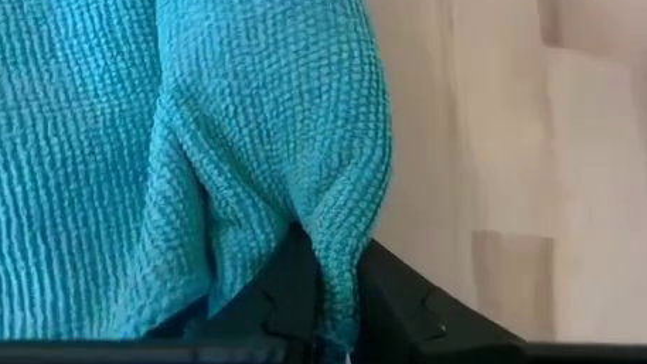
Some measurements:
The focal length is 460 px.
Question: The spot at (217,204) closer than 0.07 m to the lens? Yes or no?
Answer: No

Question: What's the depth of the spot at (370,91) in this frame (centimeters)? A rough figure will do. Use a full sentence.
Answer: The estimated depth of the spot at (370,91) from the camera is 10 cm.

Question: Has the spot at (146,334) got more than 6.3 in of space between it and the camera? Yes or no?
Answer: No

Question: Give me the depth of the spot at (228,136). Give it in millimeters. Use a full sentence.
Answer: From where the picture was taken, the spot at (228,136) is about 99 mm away.

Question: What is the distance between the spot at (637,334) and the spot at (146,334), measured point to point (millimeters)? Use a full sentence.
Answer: The direct distance between the spot at (637,334) and the spot at (146,334) works out to 146 mm.

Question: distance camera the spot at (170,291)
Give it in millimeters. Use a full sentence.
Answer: Along the camera's viewing axis, the spot at (170,291) is 91 mm out.

